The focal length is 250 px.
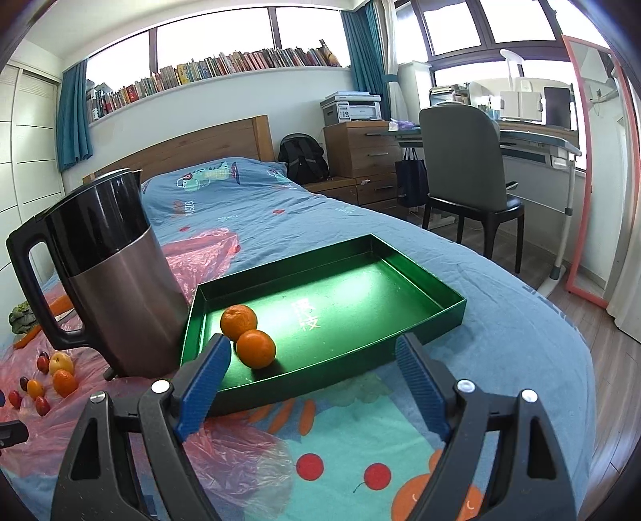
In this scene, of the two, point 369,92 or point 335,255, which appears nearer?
point 335,255

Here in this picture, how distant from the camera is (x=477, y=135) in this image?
668mm

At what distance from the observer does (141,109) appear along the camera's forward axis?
1227mm

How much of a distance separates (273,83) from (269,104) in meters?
0.196

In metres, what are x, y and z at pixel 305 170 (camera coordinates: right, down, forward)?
(-0.059, -0.705, 1.675)

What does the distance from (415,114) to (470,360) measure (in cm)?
211.3

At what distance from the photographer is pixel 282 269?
1.258ft

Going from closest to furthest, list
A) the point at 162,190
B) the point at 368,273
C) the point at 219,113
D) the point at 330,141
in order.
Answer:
the point at 368,273 < the point at 162,190 < the point at 219,113 < the point at 330,141

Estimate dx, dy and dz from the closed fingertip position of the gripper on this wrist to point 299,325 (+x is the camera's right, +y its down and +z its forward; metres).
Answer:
(-0.017, 0.030, 0.156)

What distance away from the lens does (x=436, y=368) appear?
7.8 cm

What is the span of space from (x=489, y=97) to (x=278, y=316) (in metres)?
1.789

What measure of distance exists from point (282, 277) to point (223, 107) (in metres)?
1.757

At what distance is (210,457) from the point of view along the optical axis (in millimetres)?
140

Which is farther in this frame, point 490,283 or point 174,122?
point 174,122

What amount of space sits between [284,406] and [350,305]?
15.2 centimetres

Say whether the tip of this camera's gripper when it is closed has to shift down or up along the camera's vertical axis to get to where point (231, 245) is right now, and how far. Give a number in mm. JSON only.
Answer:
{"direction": "up", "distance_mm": 90}

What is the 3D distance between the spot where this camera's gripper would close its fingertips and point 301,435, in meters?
0.103

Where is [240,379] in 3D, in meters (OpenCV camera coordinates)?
(-0.074, 0.112, 0.225)

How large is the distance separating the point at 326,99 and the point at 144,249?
1.952 m

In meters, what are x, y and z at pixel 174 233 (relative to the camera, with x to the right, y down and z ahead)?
(-0.503, -0.128, 0.790)

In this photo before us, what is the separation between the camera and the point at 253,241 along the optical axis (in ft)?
1.841

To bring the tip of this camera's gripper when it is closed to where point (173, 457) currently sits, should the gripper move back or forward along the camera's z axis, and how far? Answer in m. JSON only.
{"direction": "back", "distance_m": 0.089}

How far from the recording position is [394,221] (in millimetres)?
544

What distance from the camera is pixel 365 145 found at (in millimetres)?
1598

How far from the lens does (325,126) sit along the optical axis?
1.792 meters

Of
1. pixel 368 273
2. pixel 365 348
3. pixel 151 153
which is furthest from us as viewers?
pixel 151 153
